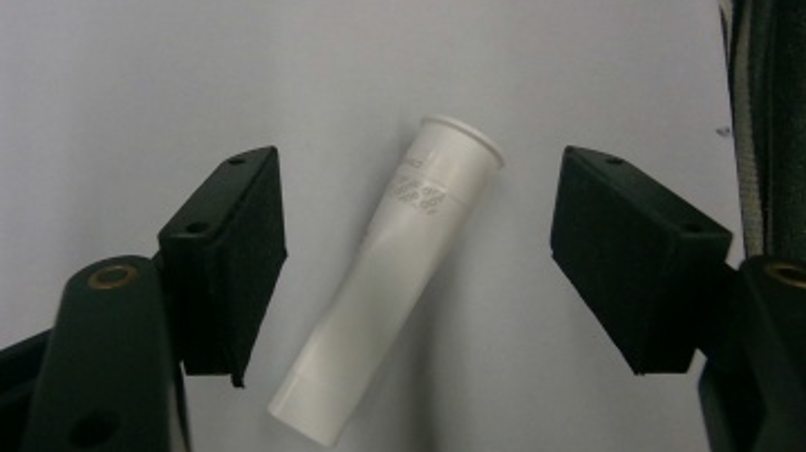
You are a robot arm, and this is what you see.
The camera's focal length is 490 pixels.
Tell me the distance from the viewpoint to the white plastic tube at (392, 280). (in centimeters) Roughly 12.8 cm.
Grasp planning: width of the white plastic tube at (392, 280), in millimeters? About 20 mm.
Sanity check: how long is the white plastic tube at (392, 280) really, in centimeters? It measures roughly 9.0 cm.
